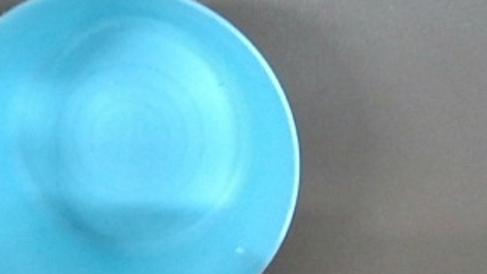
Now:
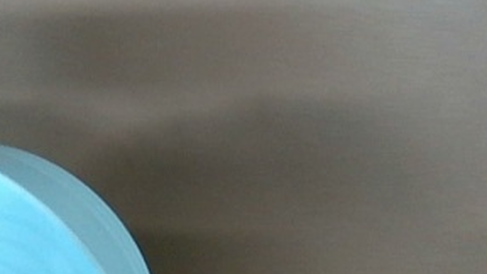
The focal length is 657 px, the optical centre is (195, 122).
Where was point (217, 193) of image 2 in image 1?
out of view
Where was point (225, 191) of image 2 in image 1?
out of view
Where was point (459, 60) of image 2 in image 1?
out of view
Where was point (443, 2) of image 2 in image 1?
out of view
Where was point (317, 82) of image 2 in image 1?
out of view
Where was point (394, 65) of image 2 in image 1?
out of view
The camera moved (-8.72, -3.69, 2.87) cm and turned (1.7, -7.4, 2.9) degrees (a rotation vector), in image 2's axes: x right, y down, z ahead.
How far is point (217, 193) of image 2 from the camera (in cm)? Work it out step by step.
Match in image 1: out of view, so can't triangulate
Depth ≈ 23.4 cm
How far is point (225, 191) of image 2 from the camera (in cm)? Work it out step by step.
Match in image 1: out of view, so can't triangulate
Depth ≈ 23.4 cm
